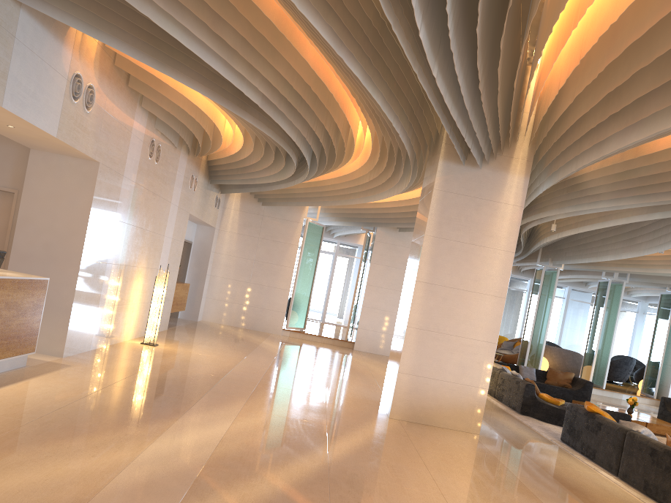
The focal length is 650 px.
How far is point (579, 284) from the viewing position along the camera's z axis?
2555 centimetres

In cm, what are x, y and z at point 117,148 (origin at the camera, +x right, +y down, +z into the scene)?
(-302, -142, 923)

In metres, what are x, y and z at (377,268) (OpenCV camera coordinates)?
(1.20, 0.49, 18.25)

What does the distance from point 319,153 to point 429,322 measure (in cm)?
381

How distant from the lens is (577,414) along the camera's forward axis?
28.6 ft

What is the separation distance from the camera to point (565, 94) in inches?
272

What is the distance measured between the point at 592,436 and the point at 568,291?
18729mm

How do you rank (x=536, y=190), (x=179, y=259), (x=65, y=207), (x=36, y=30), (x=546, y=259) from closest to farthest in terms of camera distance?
(x=36, y=30) → (x=65, y=207) → (x=536, y=190) → (x=179, y=259) → (x=546, y=259)

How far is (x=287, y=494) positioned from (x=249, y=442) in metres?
1.35

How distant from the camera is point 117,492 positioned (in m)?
4.11

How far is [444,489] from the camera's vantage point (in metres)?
5.56

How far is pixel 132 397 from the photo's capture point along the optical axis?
22.8 feet

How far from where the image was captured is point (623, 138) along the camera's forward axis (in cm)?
654

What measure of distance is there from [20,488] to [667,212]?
8.94 meters

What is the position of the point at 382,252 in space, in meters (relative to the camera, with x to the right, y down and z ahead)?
(1.32, 0.04, 18.26)

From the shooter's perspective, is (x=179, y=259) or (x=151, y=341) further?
(x=179, y=259)

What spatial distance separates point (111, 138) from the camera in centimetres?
894

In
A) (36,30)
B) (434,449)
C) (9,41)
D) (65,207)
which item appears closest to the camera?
(9,41)

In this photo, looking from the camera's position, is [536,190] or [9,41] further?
[536,190]

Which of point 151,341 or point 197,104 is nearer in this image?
point 197,104

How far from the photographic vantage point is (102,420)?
5777 millimetres

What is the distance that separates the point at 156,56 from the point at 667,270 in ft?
44.0

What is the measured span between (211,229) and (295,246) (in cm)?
236
